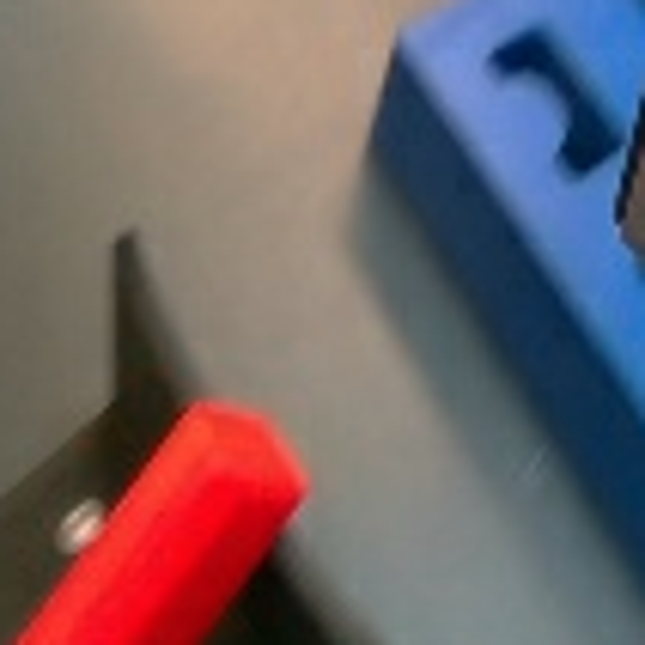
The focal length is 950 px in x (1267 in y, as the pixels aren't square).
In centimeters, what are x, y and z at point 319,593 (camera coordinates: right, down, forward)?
(0.0, 4.9, 24.4)

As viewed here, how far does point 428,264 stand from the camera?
0.362 m

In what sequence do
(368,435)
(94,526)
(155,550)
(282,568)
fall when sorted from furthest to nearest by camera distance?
(368,435), (94,526), (282,568), (155,550)

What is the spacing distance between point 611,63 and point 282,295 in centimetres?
14.2

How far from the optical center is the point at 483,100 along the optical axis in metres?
0.332

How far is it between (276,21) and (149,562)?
0.236 meters

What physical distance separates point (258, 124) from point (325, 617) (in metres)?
0.177

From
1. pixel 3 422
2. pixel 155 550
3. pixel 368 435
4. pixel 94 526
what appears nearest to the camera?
pixel 155 550

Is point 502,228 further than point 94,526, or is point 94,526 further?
point 502,228

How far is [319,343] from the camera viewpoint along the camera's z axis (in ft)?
1.118

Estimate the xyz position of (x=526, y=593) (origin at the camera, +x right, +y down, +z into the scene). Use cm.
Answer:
(6.7, 6.6, 31.7)

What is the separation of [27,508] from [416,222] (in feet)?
0.521

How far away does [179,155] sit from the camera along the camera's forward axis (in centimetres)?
36.2

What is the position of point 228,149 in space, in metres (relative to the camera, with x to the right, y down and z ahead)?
(-0.036, -0.051, 0.367)

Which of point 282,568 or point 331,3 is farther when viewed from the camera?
point 331,3

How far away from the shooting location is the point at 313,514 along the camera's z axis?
31.6 centimetres

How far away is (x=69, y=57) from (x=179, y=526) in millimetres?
213

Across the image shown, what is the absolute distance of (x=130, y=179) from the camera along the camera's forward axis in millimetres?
354

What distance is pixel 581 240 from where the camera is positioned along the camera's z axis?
31.5cm

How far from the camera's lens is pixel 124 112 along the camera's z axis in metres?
0.365

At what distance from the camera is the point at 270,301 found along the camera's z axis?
0.344 metres

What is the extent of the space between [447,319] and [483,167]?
0.168ft

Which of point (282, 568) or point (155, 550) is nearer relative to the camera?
point (155, 550)
